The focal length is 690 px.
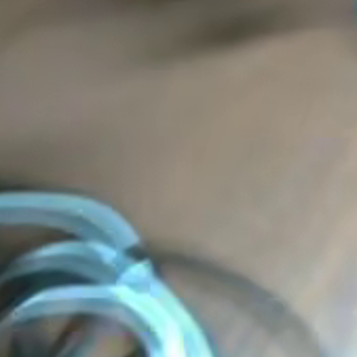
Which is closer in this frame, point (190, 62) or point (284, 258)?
point (284, 258)

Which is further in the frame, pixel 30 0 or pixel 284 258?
pixel 30 0

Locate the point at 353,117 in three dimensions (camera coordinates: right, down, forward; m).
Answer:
(0.079, -0.028, 0.304)

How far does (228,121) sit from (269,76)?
0.029m

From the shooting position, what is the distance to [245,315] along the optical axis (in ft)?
0.922

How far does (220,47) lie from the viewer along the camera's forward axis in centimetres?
31.2

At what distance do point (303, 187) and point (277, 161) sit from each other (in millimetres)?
16

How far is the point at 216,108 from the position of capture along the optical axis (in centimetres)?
30.5

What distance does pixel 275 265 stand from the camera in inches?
11.28

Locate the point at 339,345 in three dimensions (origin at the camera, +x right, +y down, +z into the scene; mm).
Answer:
(65, 67, 278)

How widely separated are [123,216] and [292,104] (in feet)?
0.295

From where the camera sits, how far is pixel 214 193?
0.294 meters

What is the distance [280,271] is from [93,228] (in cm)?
7.9

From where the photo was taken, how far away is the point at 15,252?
0.940ft

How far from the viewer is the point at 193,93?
1.004 feet

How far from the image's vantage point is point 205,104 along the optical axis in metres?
0.305

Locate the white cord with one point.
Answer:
(172,356)
